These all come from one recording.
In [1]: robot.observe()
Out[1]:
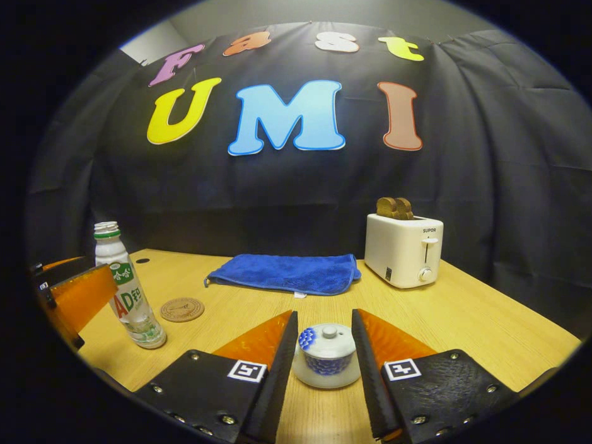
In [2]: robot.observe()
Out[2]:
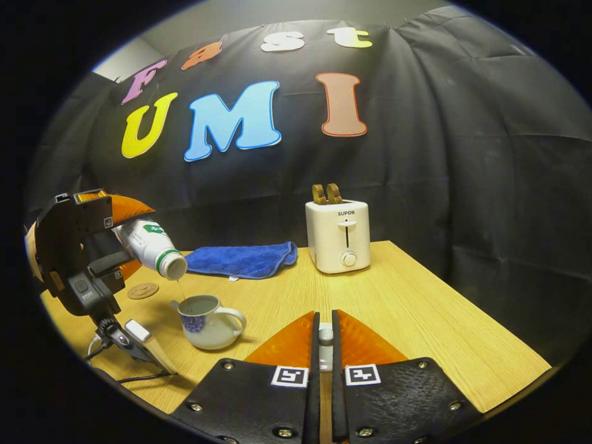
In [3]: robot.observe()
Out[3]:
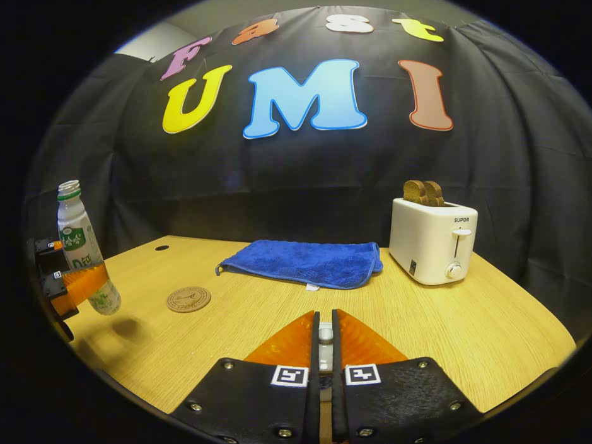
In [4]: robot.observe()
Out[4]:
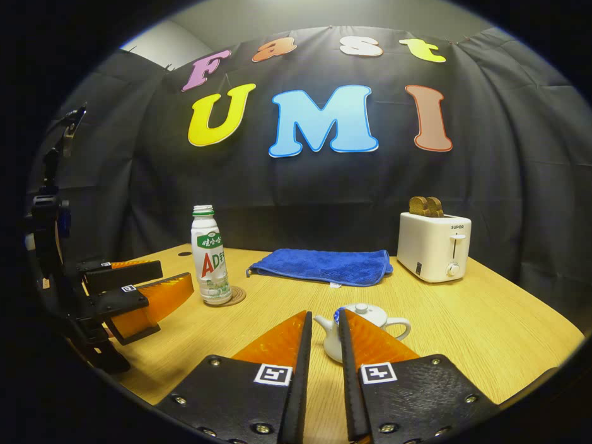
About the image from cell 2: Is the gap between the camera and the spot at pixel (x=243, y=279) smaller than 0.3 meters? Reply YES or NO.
NO
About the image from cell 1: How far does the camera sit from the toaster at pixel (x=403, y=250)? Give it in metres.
~0.370 meters
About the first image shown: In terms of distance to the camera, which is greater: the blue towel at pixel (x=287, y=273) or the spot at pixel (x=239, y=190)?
the spot at pixel (x=239, y=190)
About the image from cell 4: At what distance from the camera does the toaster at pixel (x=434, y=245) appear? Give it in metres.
~0.362 meters
